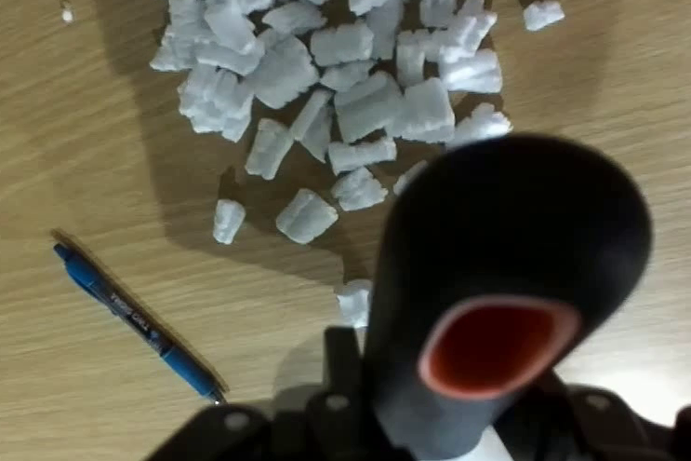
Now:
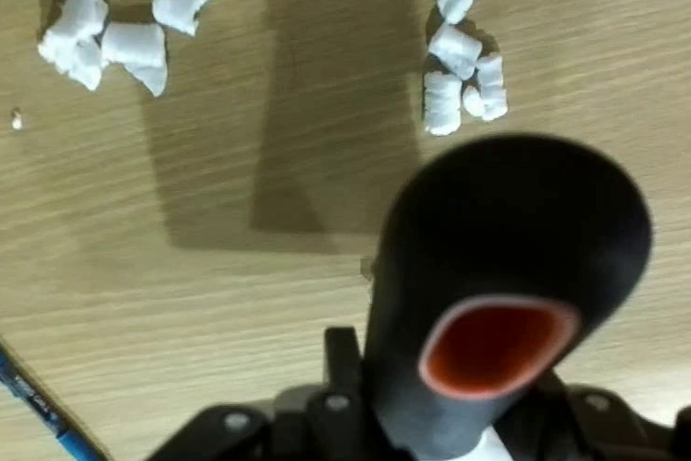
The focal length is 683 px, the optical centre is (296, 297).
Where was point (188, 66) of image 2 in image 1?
out of view
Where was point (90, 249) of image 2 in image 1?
[165, 153]
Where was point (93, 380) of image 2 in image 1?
[189, 296]
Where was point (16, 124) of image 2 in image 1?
[67, 16]
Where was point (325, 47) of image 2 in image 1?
out of view
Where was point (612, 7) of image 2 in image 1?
out of view
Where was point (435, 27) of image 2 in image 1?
out of view
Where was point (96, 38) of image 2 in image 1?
out of view
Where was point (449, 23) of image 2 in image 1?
out of view
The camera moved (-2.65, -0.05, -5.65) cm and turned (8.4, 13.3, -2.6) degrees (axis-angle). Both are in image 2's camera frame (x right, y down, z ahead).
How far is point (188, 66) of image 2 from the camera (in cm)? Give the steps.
In image 1: out of view, so can't triangulate
Depth by eye ≈ 34.4 cm
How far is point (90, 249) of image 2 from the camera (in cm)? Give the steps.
In image 1: (165, 153)
Lens distortion: small
With the camera's turn undone = (165, 153) rotated by (-8.4, -13.3, 2.6) degrees = (-1, 239)
Shift in x = -1 - 90 = -91 px
Pixels from centre = -1 - 296 = -297 px
Depth = (focal length · move right - pixels from centre · move ahead) / shift = (683 · (-2.65) - (-297) · (-5.65)) / (-91) = (-1809.95 - 1678.05) / (-91) = -3488 / (-91) = 38.3 cm
